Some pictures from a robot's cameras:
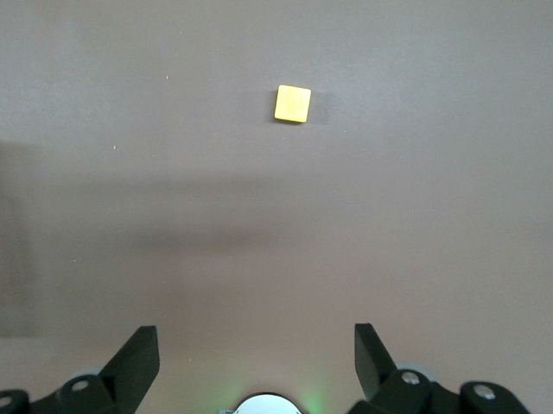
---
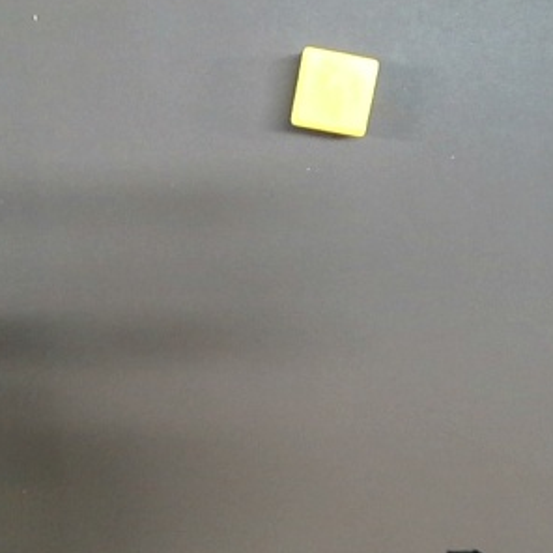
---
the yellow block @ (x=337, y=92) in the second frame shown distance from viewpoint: 47cm
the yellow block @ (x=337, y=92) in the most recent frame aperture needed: 5cm
